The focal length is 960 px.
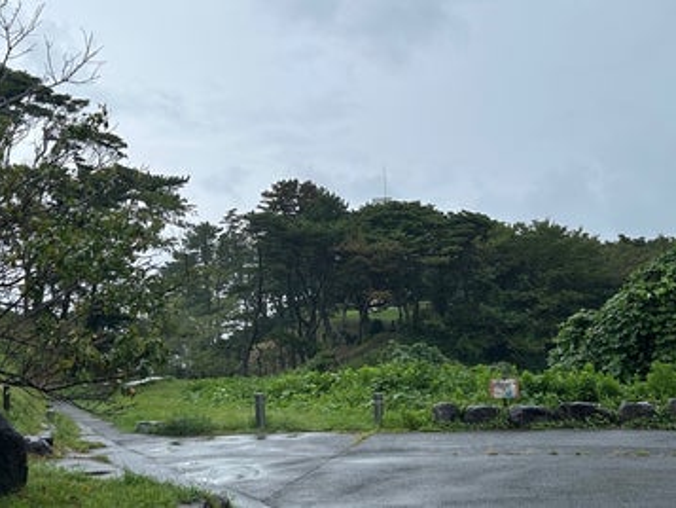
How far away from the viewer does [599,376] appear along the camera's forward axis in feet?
60.9

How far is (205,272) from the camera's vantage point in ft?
24.9

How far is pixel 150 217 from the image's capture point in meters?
7.71

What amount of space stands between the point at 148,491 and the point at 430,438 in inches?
289

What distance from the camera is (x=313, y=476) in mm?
11049

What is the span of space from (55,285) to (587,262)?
4463 centimetres

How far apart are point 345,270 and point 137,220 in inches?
1606

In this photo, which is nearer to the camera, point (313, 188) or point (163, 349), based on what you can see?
point (163, 349)

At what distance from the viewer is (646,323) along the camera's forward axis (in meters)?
22.6

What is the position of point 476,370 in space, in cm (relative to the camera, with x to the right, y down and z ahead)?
(348, 295, 2459)

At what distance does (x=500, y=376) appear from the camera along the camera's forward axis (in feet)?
68.4

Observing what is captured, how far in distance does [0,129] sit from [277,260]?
4325 centimetres

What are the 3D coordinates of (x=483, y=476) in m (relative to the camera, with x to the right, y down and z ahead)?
(1.56, 2.40, 10.48)

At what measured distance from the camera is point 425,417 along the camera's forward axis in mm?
17026

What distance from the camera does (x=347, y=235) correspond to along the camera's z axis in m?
48.3

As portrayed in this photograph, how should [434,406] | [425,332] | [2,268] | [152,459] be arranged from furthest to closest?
[425,332] → [434,406] → [152,459] → [2,268]

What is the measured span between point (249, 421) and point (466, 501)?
1050 cm

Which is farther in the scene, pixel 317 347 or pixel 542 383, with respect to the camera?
pixel 317 347

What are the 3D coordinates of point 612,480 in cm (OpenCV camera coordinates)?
(279, 231, 998)

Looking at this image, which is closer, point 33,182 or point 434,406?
point 33,182

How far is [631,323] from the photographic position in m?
22.8

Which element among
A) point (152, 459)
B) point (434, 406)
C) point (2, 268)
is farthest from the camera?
point (434, 406)

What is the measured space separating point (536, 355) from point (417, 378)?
76.5ft
